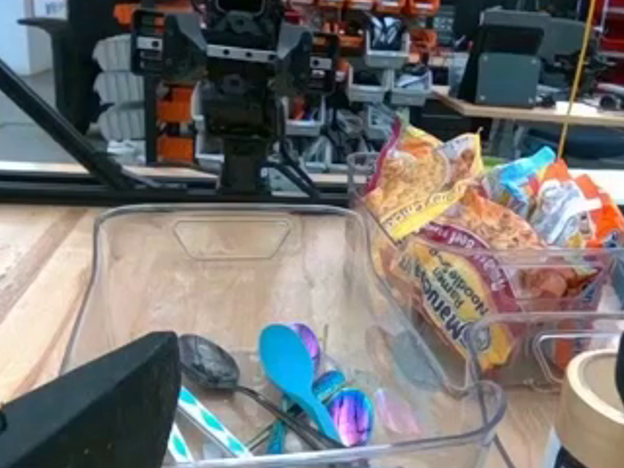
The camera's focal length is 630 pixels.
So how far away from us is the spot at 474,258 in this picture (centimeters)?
42.4cm.
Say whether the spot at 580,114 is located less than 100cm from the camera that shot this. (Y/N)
N.
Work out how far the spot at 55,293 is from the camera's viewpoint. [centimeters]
53.2cm.
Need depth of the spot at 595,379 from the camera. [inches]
9.4in.
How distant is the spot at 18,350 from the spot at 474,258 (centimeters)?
32.1cm.
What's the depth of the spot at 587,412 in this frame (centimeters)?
21.4cm.
